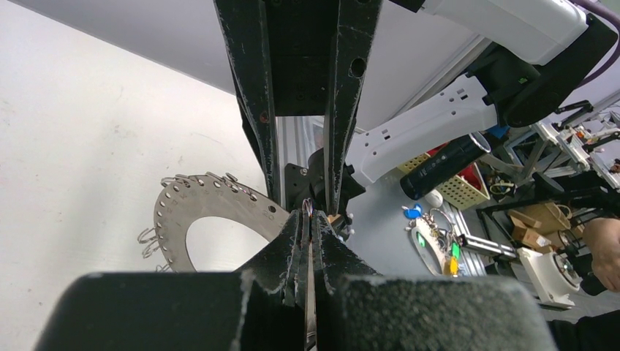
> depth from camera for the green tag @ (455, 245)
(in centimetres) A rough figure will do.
76 centimetres
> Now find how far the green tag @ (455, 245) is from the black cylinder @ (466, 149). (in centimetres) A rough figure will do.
24 centimetres
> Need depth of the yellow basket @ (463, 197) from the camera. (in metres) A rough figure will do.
0.86 metres
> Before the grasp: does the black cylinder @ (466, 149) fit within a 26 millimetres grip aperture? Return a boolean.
false
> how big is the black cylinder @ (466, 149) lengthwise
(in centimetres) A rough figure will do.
21 centimetres
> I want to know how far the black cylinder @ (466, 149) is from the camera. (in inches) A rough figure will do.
27 inches
